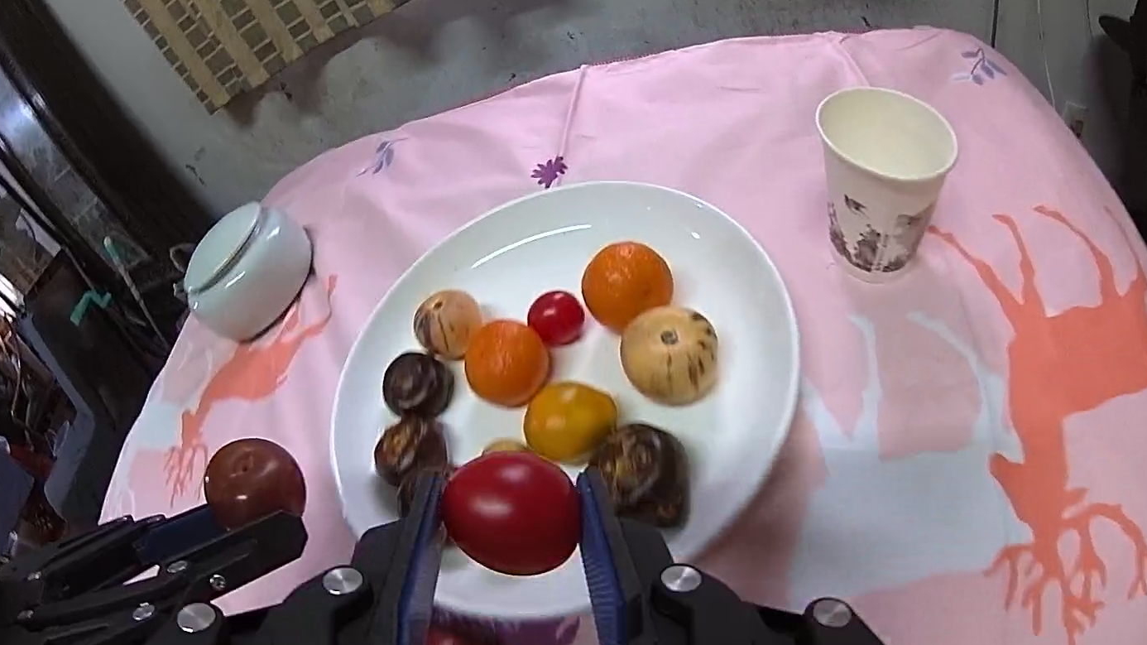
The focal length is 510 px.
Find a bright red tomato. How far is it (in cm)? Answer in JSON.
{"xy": [513, 512], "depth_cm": 10.5}
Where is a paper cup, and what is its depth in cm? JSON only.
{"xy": [885, 192], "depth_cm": 16.7}
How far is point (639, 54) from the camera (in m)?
0.812
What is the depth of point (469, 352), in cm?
26.9
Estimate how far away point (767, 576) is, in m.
0.180
